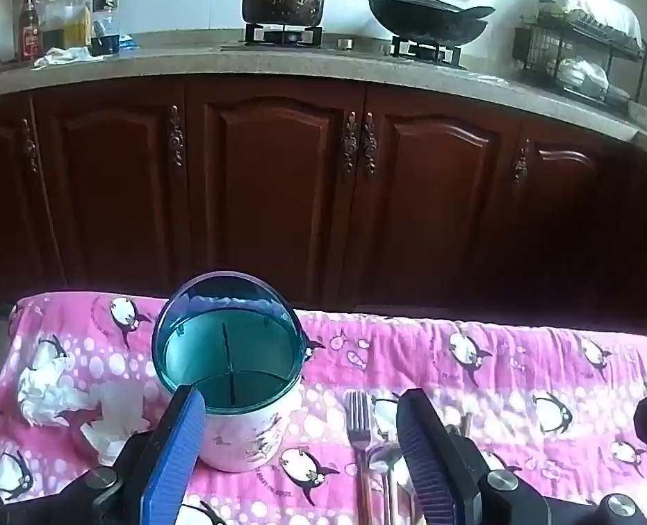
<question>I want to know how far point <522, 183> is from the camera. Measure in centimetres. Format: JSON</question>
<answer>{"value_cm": 103.3}</answer>
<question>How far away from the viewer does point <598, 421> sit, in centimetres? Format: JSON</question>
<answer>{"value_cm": 41.6}</answer>
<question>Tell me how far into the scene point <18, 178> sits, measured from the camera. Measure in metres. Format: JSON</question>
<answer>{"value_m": 0.916}</answer>
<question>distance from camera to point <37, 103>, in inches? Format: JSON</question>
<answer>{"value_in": 32.4}</answer>
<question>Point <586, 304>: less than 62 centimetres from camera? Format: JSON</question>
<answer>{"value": false}</answer>
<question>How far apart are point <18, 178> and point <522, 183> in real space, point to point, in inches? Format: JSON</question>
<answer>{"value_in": 52.5}</answer>
